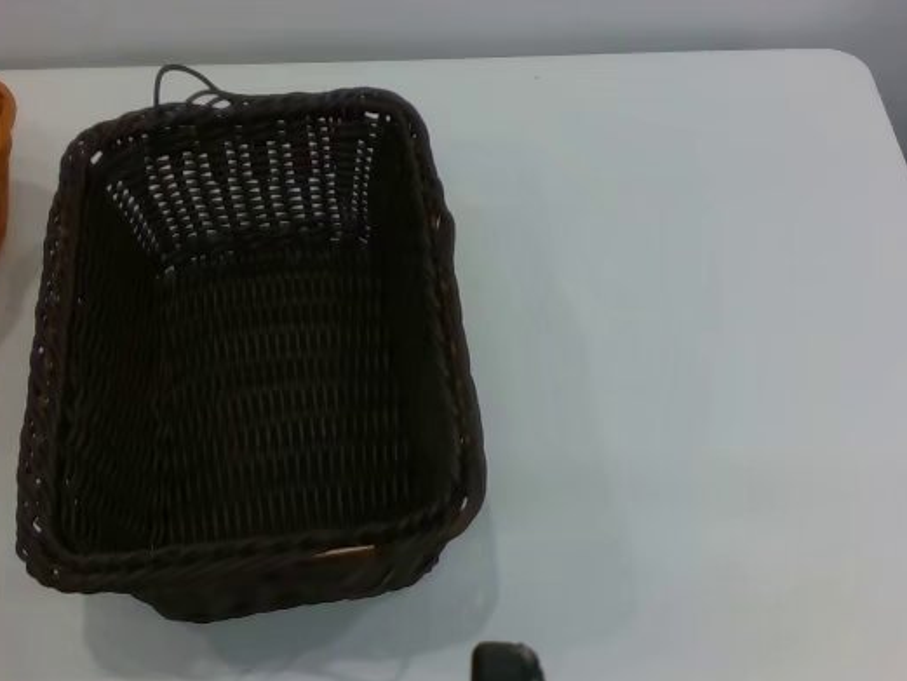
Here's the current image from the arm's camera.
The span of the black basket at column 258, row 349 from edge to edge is 0.205 m.
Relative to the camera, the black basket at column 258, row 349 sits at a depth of 0.594 m.
